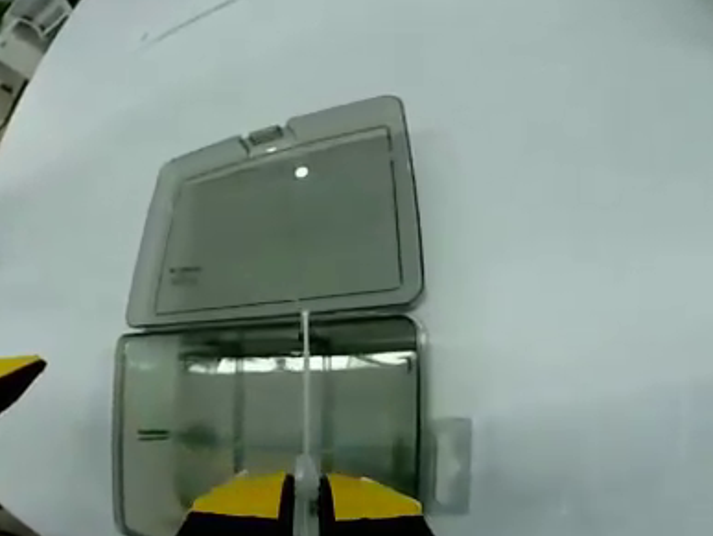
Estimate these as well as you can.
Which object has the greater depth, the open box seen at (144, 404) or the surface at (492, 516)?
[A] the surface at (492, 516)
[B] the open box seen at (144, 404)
B
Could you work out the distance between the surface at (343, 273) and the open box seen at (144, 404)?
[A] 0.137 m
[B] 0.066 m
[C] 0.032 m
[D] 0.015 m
A
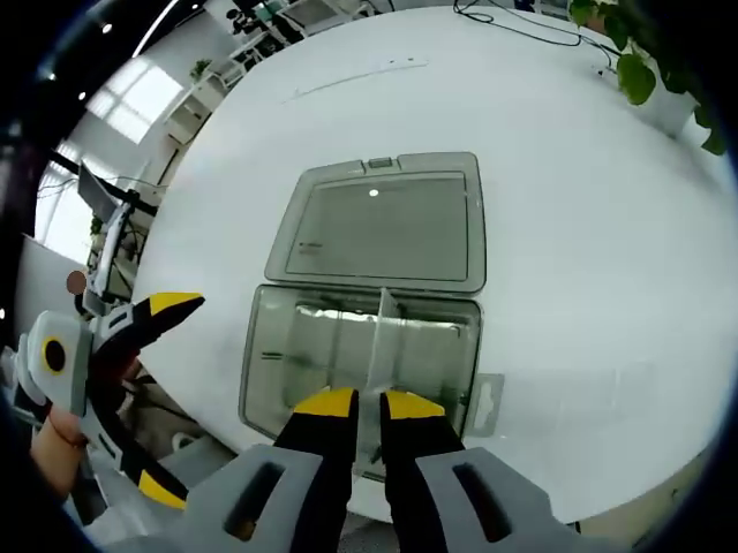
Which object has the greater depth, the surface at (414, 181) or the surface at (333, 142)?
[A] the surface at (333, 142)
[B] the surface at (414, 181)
A
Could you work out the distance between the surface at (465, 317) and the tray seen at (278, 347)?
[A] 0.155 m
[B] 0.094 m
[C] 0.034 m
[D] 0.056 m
A
